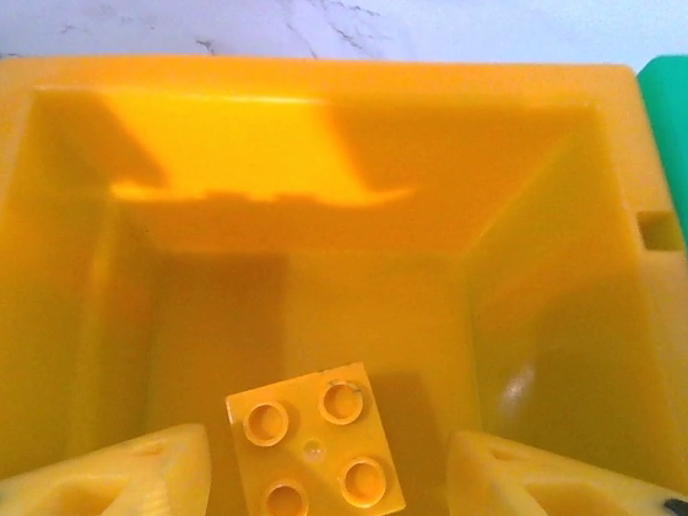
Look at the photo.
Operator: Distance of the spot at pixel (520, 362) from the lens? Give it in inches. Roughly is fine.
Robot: ~5 in
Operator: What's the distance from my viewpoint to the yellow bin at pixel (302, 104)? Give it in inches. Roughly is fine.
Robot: ~3 in
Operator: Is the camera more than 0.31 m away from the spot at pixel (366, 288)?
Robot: No
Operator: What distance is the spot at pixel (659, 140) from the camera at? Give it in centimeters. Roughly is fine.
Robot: ~9 cm
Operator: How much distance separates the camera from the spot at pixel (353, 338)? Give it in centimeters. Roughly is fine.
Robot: ~15 cm
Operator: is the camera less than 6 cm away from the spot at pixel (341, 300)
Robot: No
